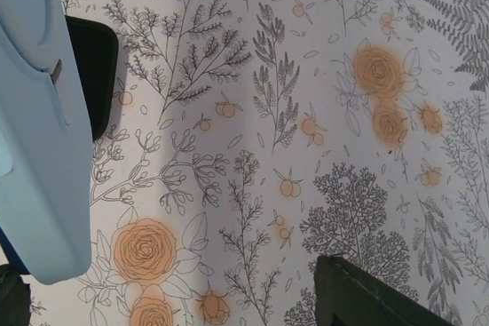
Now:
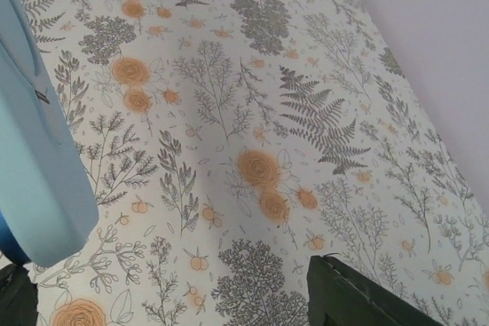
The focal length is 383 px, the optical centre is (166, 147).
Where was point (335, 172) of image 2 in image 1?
[472, 88]
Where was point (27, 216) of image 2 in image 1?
moved
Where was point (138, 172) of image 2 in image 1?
[227, 61]
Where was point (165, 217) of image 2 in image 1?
[256, 125]
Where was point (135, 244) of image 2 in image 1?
[216, 157]
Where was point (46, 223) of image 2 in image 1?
moved
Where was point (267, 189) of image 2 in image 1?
[384, 102]
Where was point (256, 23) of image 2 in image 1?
out of view
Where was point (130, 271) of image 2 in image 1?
[207, 190]
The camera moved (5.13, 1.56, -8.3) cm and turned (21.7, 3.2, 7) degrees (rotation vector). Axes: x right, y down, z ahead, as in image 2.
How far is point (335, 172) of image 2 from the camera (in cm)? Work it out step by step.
Same point in image 1: (472, 88)
Lens distortion: small
Without the rotation = (472, 88) rotated by (-21.7, -3.2, -7) degrees = (437, 199)
Shift in x = 437 - 335 = 102 px
Pixels from centre = 437 - 166 = 271 px
Depth = (focal length * move right - pixels from centre * move ahead) / shift = (383 * 5.13 - 271 * (-8.3)) / 102 = (1964.79 - (-2249.3)) / 102 = 4214.09 / 102 = 41.3 cm
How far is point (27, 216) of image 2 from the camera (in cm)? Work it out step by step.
Same point in image 1: it moved, so can't triangulate
Estimated depth: about 8.1 cm
